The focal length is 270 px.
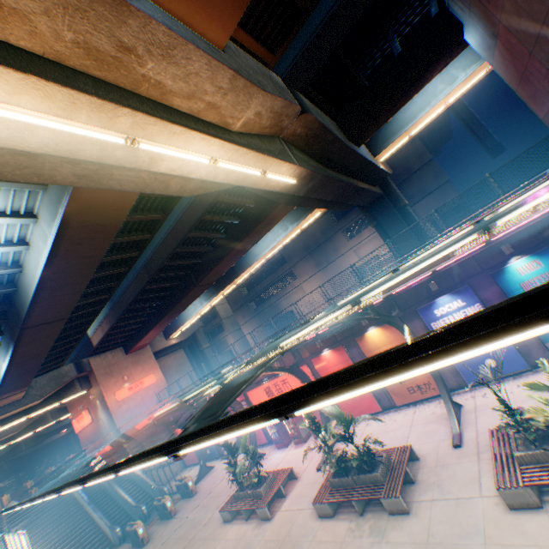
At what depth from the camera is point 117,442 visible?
9.39 m

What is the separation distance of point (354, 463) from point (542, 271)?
35.9 ft

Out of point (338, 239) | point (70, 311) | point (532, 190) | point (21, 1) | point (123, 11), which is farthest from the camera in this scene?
point (338, 239)

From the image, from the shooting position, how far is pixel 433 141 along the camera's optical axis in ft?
251

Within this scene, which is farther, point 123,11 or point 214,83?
point 214,83

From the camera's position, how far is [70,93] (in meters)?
4.71

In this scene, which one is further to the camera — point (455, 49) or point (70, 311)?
point (70, 311)

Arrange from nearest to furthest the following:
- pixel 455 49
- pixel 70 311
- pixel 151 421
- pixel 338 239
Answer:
pixel 151 421 → pixel 455 49 → pixel 70 311 → pixel 338 239

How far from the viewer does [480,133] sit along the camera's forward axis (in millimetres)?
46750

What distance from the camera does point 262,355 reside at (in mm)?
6191

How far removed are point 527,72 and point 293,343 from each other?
40.3 ft

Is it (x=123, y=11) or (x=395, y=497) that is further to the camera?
(x=395, y=497)

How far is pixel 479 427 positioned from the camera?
10828mm

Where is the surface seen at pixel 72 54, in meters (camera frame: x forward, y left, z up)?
(4.76, 3.50, 3.82)

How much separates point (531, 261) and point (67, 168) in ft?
54.5

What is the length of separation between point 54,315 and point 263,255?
1566 centimetres

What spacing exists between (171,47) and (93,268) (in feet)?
33.8

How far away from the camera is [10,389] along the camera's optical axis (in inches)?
823

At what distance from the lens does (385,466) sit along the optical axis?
419 inches

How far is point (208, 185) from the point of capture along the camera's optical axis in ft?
34.3

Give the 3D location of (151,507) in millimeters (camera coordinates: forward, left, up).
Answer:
(23344, 10468, -19806)

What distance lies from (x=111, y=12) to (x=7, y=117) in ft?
8.07

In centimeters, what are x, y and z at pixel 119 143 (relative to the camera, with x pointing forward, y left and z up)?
(602, 339, 287)
